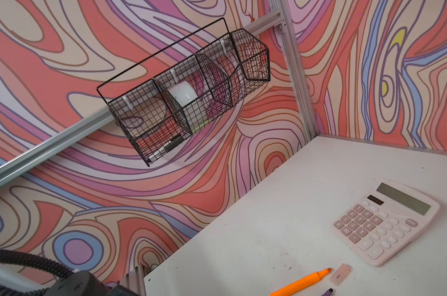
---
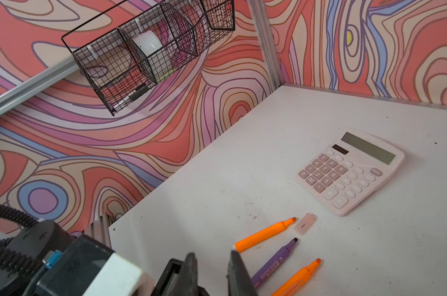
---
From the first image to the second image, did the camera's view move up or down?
Down.
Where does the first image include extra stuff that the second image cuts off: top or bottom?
Top.
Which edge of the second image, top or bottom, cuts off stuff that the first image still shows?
Top.
